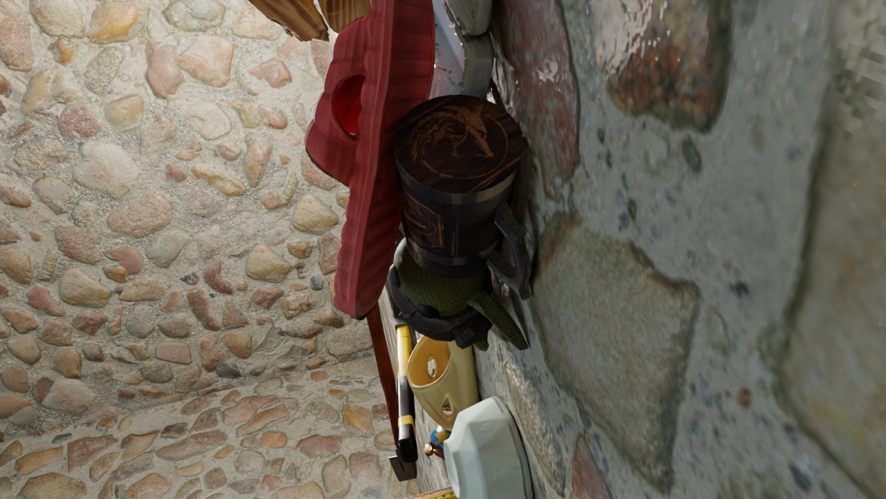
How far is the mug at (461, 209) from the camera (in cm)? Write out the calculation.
Edge pixels: (455, 95), (465, 277)
Actual size ≈ 12.3 cm
Size in the image = sqrt((465 - 455)^2 + (277 - 95)^2) = 182 px
Focal length ≈ 640 px
Depth = focal length * actual size / size in the image = 640 * 12.3 / 182 = 43.3 cm
